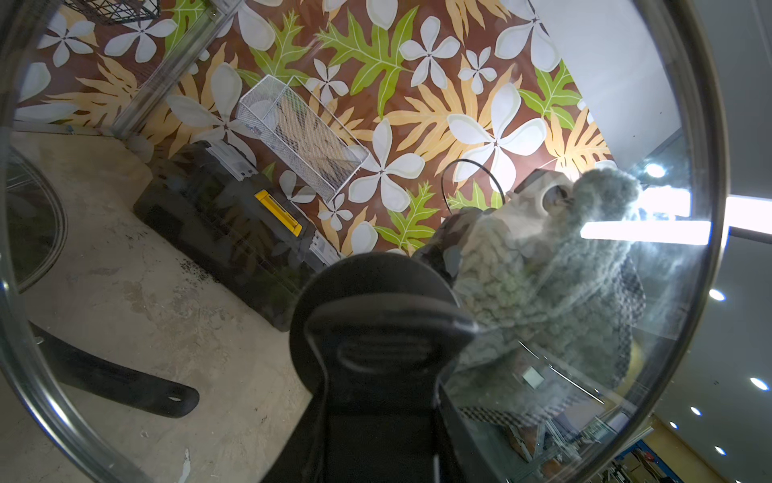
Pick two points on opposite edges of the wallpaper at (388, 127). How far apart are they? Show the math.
True size ≈ 121.5 cm
Edges: (142, 127), (597, 127)
Size in pixels = 597 - 142 = 455 px
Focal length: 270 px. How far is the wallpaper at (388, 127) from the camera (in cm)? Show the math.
Depth = focal length · true size / size in pixels = 270 · 121.5 / 455 = 72.1 cm
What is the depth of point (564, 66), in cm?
70.3
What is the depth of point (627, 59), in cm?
71.7
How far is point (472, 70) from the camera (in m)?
0.69
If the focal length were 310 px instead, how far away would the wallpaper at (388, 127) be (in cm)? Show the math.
Depth = focal length · true size / size in pixels = 310 · 121.5 / 455 = 82.8 cm
